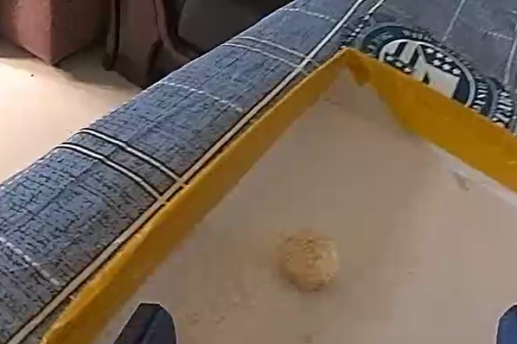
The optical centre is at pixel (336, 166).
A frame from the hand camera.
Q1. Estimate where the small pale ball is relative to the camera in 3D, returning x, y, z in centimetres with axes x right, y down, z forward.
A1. (-1.3, 4.2, 24.4)

